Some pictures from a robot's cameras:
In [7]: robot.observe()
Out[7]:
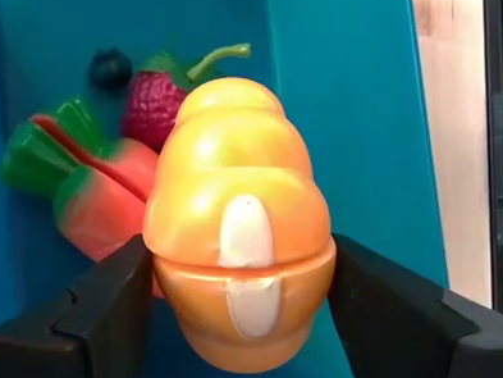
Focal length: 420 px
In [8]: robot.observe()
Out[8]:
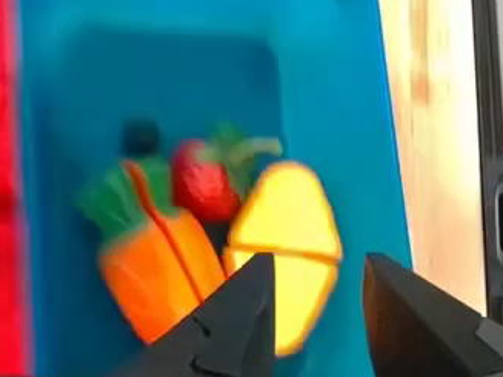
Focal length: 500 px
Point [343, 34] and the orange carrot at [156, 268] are 5 inches apart.
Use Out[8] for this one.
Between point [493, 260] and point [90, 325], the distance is 9 inches.
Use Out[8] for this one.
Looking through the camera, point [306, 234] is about 8 inches away.
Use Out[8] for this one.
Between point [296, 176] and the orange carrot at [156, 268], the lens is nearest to the orange carrot at [156, 268].
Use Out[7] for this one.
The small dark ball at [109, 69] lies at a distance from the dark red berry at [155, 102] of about 1 inch.
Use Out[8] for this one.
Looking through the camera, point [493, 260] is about 11 inches away.
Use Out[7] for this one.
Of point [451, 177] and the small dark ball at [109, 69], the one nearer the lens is the small dark ball at [109, 69].
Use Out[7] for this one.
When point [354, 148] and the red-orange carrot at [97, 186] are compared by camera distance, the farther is point [354, 148].
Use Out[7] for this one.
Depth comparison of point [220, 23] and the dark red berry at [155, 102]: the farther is point [220, 23].
